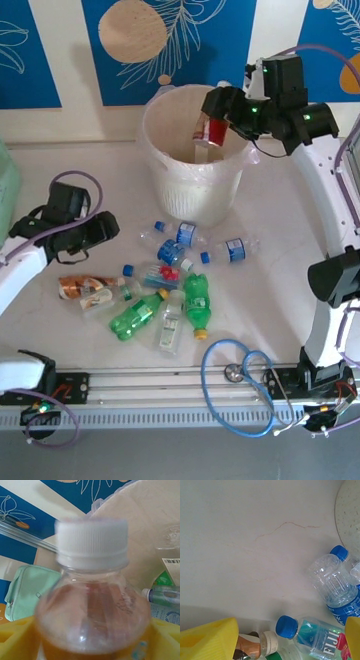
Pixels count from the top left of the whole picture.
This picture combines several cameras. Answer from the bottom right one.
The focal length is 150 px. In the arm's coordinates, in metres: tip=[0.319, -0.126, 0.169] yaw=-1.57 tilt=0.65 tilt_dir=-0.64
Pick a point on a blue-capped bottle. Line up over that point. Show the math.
Blue-capped bottle: pixel (315, 639)
Spot straight below the gripper: (251, 597)
Offset right in the picture ≈ 0.086 m
Offset up in the picture ≈ -0.063 m
Picture right, in the arm's axes = (cos(yaw), sin(yaw)) = (cos(-1.57), sin(-1.57)) = (0.001, -1.000)
Picture up, in the arm's axes = (-sin(yaw), cos(yaw)) = (1.000, 0.001)
Move = offset right × picture right + offset up × picture up = 0.086 × (0.001, -1.000) + (-0.063) × (1.000, 0.001) = (-0.063, -0.086) m
Target = tip + move = (0.319, -0.126) + (-0.063, -0.086) = (0.256, -0.212) m
Distance to move = √((-0.063)² + (-0.086)²) = 0.107 m
Already lined up (within 0.02 m)? 0.107 ≥ 0.02, so no
